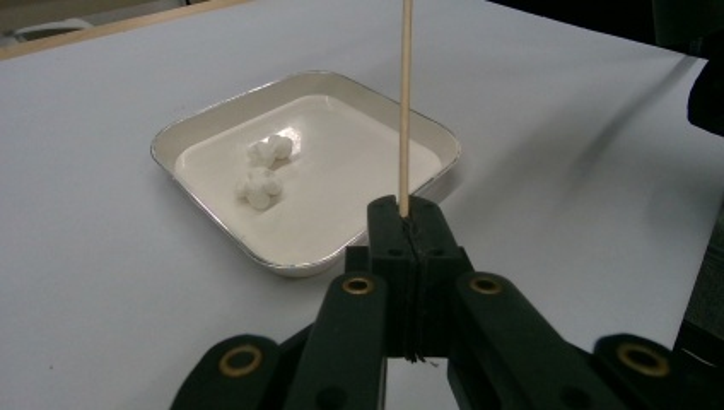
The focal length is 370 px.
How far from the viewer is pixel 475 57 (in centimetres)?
36.9

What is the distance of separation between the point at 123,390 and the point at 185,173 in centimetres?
12.7

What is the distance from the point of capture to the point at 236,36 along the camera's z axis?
0.381m

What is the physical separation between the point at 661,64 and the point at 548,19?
0.141m

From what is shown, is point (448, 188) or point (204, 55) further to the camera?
point (204, 55)

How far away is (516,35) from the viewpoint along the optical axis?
41.5 centimetres

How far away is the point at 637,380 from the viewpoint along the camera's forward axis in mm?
53

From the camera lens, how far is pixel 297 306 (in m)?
0.171

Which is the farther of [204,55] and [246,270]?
[204,55]

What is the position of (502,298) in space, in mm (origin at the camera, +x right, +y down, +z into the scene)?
(26, 17, 68)

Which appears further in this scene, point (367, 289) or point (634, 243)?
point (634, 243)

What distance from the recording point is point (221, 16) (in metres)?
0.419

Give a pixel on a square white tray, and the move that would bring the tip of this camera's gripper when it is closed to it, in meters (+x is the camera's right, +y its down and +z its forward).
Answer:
(436, 139), offset (0.040, -0.052, 0.135)

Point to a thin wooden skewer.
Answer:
(405, 103)

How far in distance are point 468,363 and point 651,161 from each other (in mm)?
270

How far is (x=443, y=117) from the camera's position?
0.952 feet

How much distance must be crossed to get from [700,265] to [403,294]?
0.209 metres

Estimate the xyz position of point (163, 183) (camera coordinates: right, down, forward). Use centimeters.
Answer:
(-12.1, -1.3, 22.5)

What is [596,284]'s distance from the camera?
18.5 centimetres
